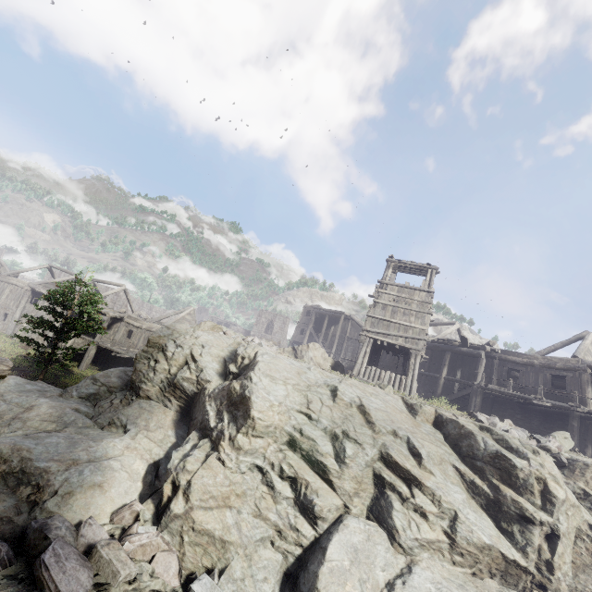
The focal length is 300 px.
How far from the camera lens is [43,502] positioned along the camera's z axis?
305 inches

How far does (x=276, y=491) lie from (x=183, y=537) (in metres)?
2.56

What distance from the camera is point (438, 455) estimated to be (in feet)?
32.0

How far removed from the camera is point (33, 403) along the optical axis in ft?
41.3

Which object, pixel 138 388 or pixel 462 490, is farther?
pixel 138 388

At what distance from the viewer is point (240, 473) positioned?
28.7 feet

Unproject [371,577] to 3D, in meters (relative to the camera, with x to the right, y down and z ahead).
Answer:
(1.78, 6.65, 6.99)

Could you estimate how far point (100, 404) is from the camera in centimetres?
1399

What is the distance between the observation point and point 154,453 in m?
10.9

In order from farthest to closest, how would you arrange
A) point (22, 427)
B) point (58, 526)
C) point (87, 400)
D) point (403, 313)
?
point (403, 313) > point (87, 400) > point (22, 427) > point (58, 526)

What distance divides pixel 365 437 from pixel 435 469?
2.32 meters

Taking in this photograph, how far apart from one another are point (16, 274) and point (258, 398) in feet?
140

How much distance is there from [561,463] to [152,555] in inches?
540

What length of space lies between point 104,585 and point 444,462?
374 inches

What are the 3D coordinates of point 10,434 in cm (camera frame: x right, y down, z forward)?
(-1017, 493, 1055)

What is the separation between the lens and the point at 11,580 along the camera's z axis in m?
5.93

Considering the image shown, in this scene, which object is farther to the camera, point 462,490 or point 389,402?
point 389,402

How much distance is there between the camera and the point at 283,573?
756 centimetres

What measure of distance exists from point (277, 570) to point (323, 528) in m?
1.47

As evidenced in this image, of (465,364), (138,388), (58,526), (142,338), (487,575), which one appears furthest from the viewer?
(142,338)

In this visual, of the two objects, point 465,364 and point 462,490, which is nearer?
point 462,490

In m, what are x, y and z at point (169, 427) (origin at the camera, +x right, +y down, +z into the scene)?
(-5.23, 5.46, 12.25)

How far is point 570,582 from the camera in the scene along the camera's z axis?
8594 mm
